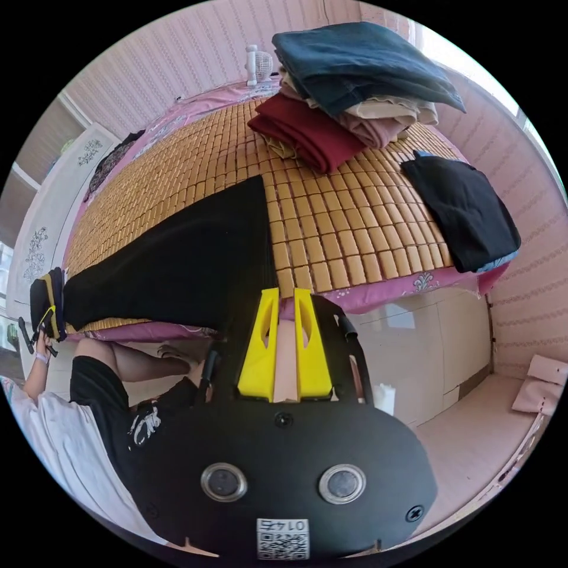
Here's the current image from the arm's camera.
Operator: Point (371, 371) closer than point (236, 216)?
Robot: nope
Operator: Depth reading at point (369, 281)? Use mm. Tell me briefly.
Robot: About 238 mm from the camera.
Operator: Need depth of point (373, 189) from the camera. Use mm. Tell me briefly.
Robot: Around 265 mm.
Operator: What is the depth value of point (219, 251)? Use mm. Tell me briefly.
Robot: 277 mm or so.
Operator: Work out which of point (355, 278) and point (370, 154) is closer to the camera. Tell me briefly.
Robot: Point (355, 278), it seems.
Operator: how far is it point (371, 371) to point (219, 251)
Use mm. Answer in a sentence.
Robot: It comes to 852 mm.
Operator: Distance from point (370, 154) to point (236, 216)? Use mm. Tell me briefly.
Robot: roughly 348 mm
